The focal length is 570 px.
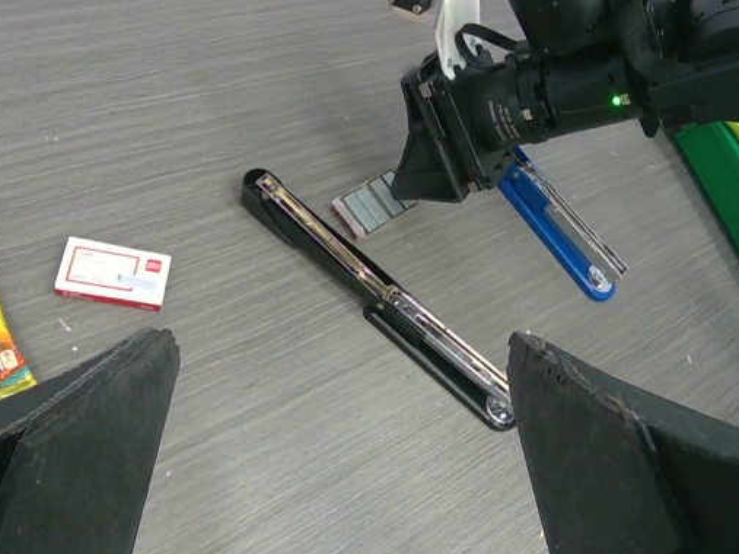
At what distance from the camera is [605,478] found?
3.76 inches

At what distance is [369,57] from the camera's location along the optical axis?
0.56 meters

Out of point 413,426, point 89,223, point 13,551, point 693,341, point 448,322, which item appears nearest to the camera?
point 13,551

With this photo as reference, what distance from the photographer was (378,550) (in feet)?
1.29

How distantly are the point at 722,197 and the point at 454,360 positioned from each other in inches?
16.59

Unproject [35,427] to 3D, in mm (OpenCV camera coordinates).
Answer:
(-49, 22, 82)

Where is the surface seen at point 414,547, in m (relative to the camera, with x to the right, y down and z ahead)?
(0.031, 0.190, 0.402)

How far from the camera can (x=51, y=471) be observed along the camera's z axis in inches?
3.38

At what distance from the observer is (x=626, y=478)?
88 millimetres

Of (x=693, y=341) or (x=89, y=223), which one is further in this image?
(x=693, y=341)

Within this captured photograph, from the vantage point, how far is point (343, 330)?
44.4cm

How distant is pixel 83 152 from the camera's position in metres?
0.42

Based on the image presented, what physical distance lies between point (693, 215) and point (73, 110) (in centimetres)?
63.6

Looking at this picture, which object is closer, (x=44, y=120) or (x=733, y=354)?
(x=44, y=120)

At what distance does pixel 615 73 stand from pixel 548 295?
0.803ft

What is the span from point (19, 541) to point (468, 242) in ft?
1.54

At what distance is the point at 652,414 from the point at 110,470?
0.316ft

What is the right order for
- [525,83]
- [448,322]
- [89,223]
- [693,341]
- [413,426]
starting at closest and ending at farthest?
1. [525,83]
2. [89,223]
3. [413,426]
4. [448,322]
5. [693,341]

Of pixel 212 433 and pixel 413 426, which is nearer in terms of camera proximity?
pixel 212 433

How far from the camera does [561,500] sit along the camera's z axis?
0.374ft

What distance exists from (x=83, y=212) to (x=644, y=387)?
500 mm

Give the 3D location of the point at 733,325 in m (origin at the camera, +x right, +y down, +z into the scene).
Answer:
(0.383, 0.051, 0.609)

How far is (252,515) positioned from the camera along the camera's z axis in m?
0.37
